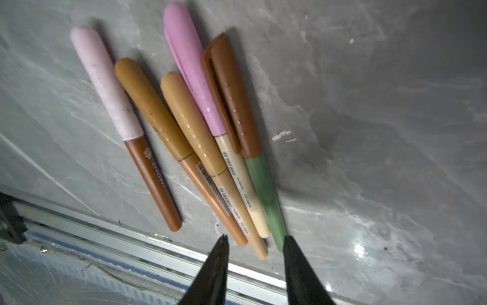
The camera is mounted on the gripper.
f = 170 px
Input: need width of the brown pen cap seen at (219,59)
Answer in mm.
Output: about 15 mm
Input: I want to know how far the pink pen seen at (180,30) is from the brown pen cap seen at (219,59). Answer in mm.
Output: about 21 mm
